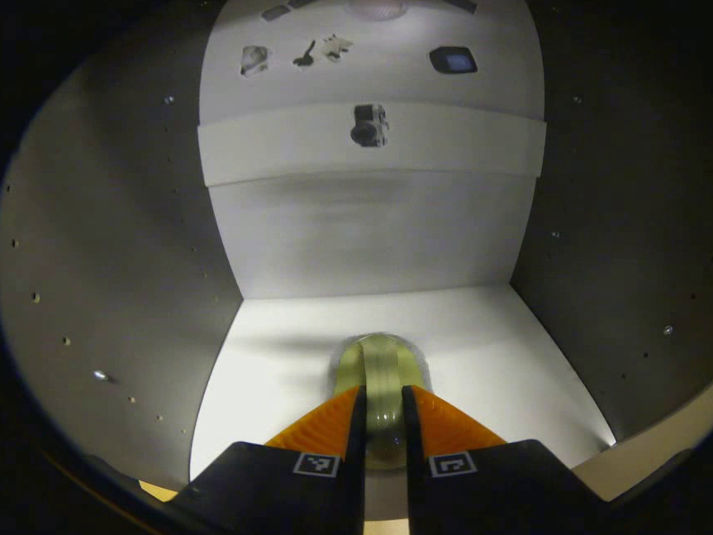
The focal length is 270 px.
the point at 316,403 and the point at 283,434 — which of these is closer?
the point at 283,434

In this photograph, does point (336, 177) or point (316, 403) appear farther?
point (336, 177)

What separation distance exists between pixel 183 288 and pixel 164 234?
2.27 inches

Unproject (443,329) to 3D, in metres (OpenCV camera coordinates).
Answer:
(0.095, 0.078, 0.274)

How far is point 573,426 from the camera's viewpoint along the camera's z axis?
0.442ft

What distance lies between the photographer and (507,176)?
252 mm

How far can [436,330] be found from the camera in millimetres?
273

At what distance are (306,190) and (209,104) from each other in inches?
6.32

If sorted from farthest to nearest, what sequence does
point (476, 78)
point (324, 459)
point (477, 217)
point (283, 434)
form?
point (477, 217) > point (476, 78) > point (283, 434) > point (324, 459)

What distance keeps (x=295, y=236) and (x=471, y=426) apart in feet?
0.869

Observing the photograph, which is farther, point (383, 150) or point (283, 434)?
point (383, 150)

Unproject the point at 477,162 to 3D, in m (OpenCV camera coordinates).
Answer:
(0.129, -0.131, 0.246)

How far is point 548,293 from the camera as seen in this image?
246 millimetres

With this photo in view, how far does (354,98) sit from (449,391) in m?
0.323

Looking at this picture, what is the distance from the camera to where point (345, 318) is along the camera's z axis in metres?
0.298

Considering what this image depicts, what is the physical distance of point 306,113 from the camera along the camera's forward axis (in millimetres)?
217

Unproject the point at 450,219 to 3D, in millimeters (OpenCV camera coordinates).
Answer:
(107, -64, 286)

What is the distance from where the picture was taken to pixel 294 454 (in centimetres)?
6.6

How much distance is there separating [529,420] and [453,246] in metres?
0.237

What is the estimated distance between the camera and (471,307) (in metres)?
0.303

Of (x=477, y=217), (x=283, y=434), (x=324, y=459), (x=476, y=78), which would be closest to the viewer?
(x=324, y=459)

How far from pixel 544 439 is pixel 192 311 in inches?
13.35

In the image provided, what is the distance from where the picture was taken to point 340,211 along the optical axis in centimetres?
27.8
